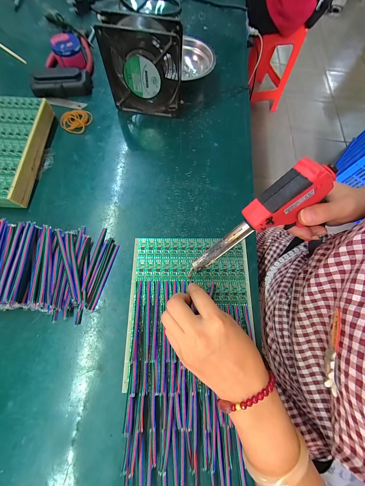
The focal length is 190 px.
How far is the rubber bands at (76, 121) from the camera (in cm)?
35.0
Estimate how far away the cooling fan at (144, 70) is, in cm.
32.2
